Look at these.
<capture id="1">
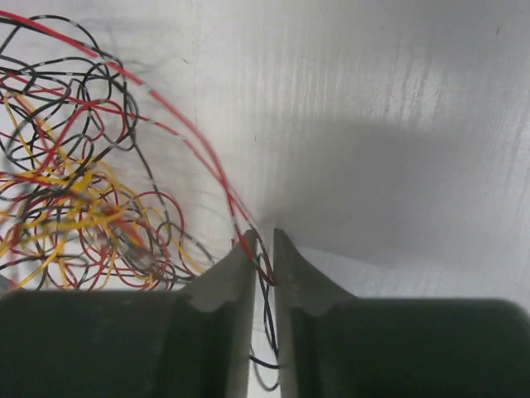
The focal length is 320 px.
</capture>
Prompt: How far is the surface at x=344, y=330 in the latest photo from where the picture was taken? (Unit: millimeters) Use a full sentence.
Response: Seen from the camera, the surface at x=344, y=330 in the latest photo lies at a depth of 35mm.

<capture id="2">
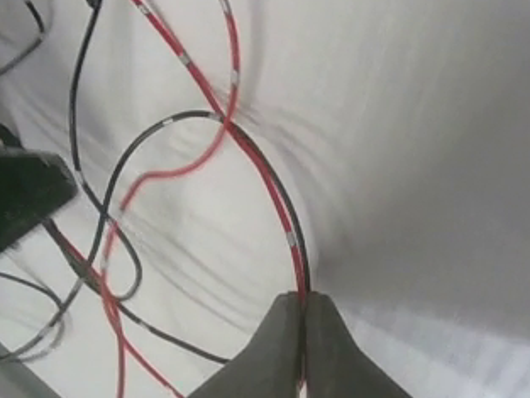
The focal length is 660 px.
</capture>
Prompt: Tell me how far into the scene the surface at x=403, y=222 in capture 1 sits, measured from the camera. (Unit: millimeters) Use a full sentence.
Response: Seen from the camera, the surface at x=403, y=222 in capture 1 lies at a depth of 132mm.

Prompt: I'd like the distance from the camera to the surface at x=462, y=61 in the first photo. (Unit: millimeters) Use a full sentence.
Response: Judging by eye, the surface at x=462, y=61 in the first photo is 108mm from the camera.

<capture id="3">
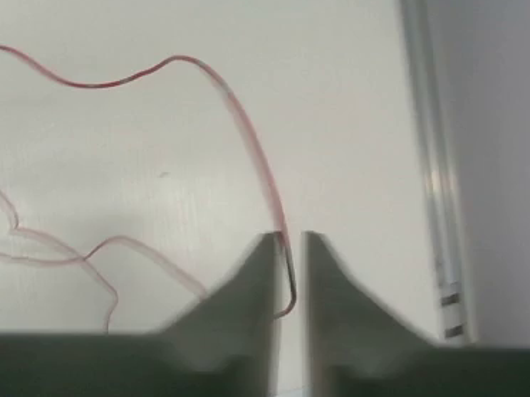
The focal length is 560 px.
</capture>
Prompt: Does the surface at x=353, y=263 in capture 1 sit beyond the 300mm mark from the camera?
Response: No

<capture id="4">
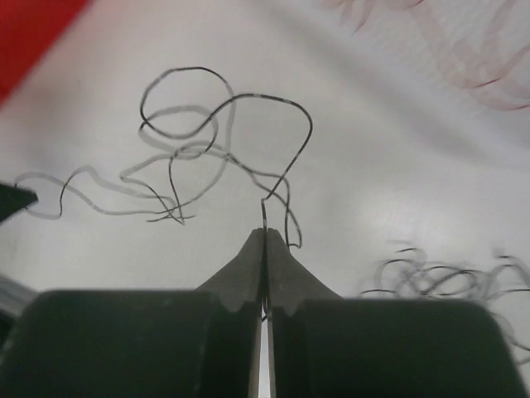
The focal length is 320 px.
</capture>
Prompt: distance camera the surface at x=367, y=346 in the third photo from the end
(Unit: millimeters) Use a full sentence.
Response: Along the camera's viewing axis, the surface at x=367, y=346 in the third photo from the end is 156mm out.

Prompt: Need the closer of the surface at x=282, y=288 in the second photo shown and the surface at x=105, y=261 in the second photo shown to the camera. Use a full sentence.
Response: When the surface at x=282, y=288 in the second photo shown and the surface at x=105, y=261 in the second photo shown are compared by distance to the camera, the closer is the surface at x=282, y=288 in the second photo shown.

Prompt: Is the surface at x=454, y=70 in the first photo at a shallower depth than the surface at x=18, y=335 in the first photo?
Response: No

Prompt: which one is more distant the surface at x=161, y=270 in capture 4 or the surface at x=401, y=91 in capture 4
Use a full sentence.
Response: Depth comparison of the surface at x=161, y=270 in capture 4 and the surface at x=401, y=91 in capture 4: the farther is the surface at x=161, y=270 in capture 4.

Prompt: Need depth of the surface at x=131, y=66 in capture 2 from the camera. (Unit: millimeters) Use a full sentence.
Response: The depth at the surface at x=131, y=66 in capture 2 is 171mm.

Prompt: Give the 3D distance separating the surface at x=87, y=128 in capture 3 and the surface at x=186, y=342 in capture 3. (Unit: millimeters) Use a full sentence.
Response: From the surface at x=87, y=128 in capture 3 to the surface at x=186, y=342 in capture 3 it is 345mm.

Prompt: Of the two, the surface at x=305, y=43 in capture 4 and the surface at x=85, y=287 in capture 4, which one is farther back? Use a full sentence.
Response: Comparing how far the surface at x=305, y=43 in capture 4 and the surface at x=85, y=287 in capture 4 are from the camera, the farther is the surface at x=85, y=287 in capture 4.

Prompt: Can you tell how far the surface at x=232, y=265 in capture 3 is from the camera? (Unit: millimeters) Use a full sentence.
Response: The range from the camera to the surface at x=232, y=265 in capture 3 is 427mm.

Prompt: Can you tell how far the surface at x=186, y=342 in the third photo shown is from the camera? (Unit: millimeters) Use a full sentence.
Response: The surface at x=186, y=342 in the third photo shown appears at a camera distance of 80mm.

